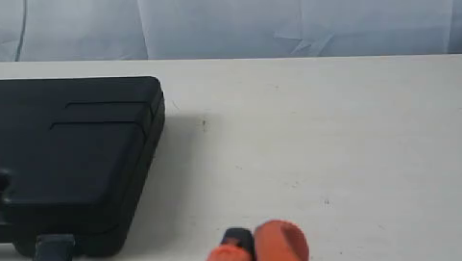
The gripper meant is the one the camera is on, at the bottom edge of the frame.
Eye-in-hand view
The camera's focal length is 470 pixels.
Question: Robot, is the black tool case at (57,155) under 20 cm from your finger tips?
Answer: Nope

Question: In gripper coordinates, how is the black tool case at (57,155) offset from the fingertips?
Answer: Left by 15.8 cm, down by 8.0 cm, forward by 25.7 cm

